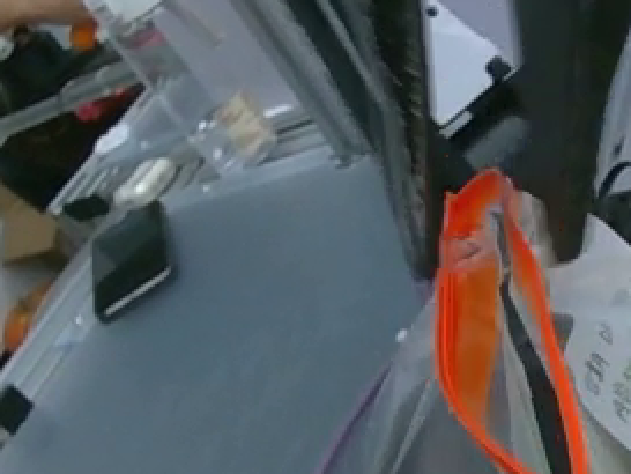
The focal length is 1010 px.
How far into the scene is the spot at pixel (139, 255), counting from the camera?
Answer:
91.7 cm from the camera.
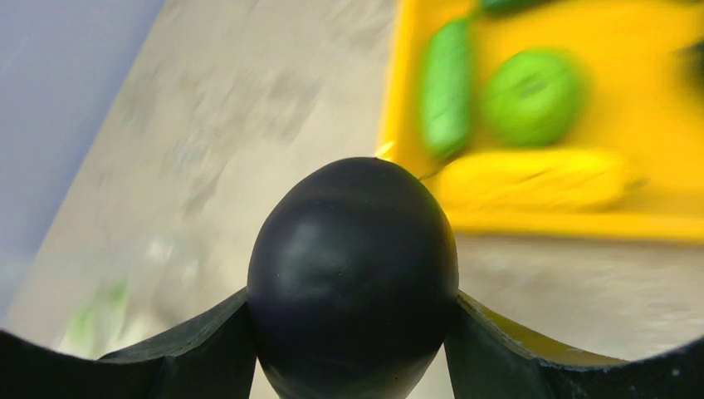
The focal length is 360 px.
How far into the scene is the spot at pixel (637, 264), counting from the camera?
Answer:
23.1 cm from the camera.
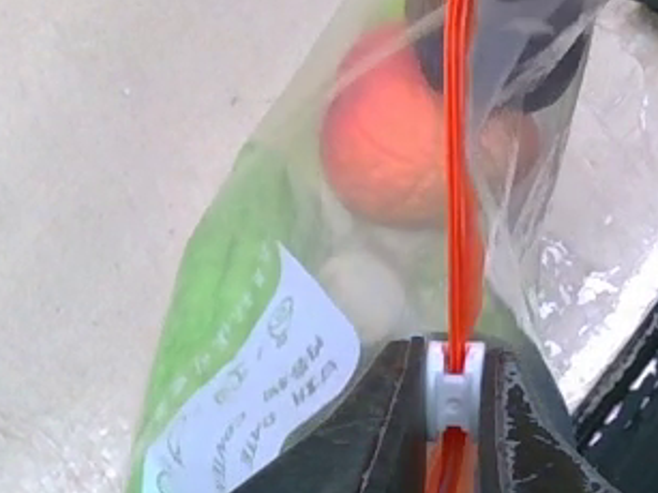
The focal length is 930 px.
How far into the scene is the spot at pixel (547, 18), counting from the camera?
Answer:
15.3 cm from the camera.
